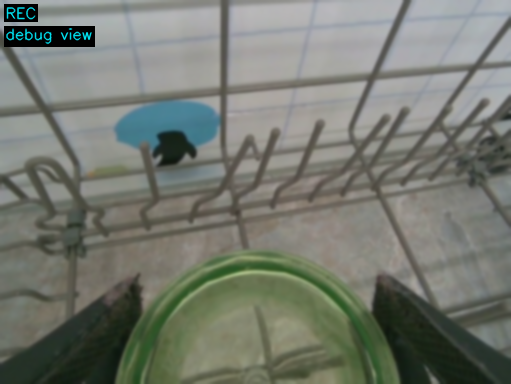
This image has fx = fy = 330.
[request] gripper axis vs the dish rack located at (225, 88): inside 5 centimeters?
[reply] yes
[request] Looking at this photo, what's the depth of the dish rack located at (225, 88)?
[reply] 26.3 centimeters
